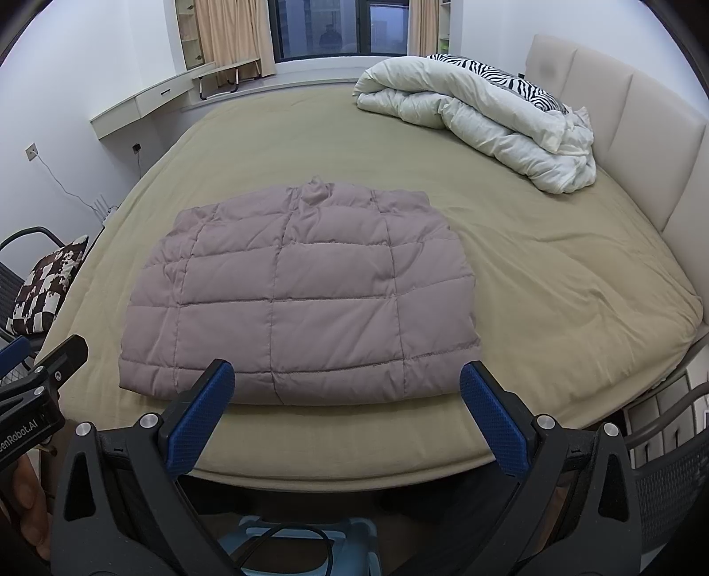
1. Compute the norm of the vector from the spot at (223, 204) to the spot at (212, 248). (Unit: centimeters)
12.8 centimeters
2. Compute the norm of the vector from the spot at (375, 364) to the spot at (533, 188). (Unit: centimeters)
69.2 centimeters
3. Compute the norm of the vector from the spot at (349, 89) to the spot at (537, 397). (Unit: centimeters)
164.4 centimeters
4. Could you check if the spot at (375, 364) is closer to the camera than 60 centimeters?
yes
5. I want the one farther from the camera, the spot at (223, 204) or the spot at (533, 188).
the spot at (533, 188)
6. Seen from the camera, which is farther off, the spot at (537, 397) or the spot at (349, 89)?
the spot at (349, 89)
